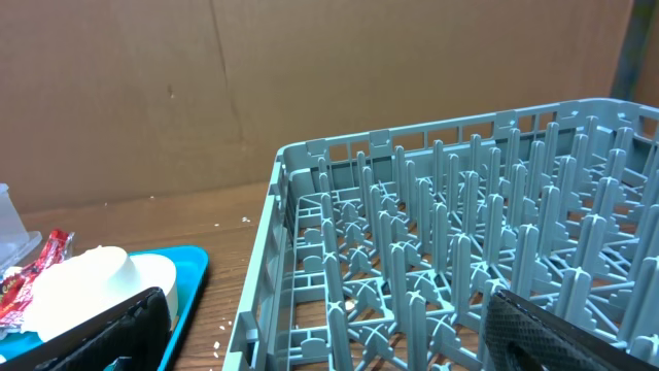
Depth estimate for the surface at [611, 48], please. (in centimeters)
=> Roughly 55.4 centimeters from the viewpoint.
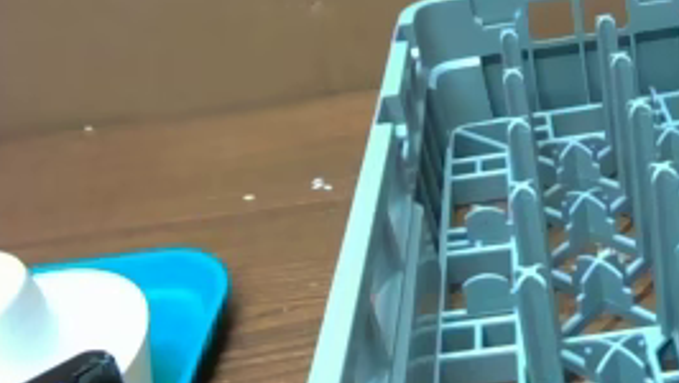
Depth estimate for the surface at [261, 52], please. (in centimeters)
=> Roughly 66.0 centimeters from the viewpoint.
